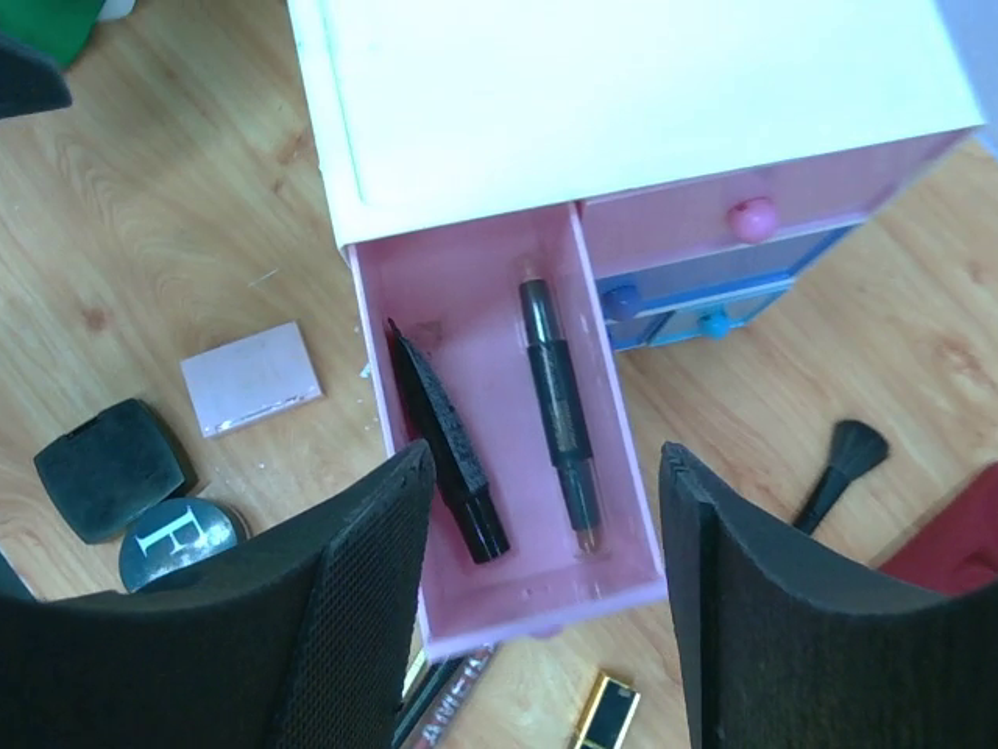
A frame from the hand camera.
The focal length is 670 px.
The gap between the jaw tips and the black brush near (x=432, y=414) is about 10.9 centimeters.
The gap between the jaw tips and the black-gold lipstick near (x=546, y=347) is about 12.2 centimeters.
